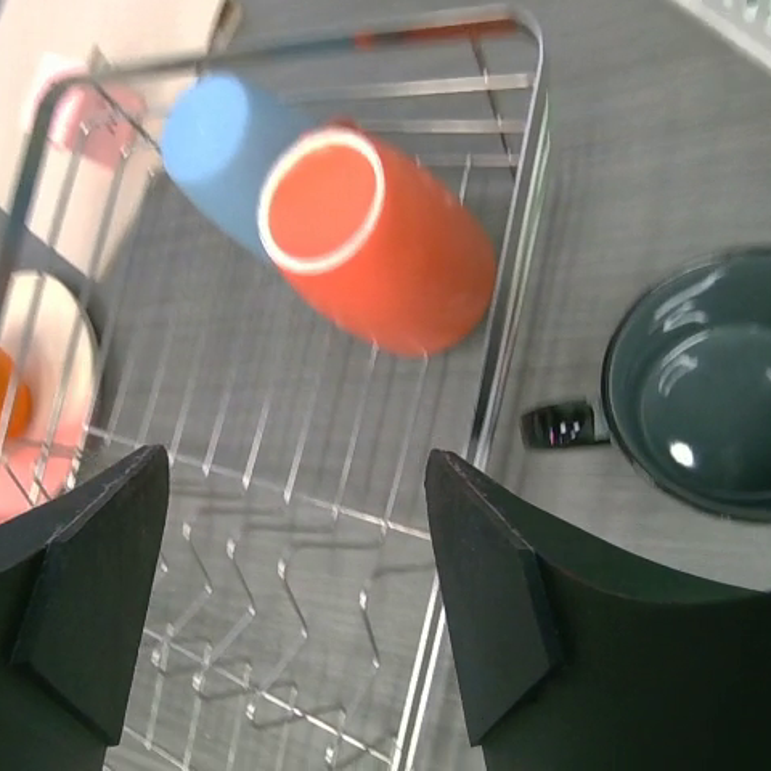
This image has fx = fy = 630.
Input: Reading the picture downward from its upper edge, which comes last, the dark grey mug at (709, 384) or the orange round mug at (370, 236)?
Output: the dark grey mug
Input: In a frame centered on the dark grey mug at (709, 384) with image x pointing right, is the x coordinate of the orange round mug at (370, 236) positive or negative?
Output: negative
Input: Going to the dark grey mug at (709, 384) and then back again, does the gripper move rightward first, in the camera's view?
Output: yes
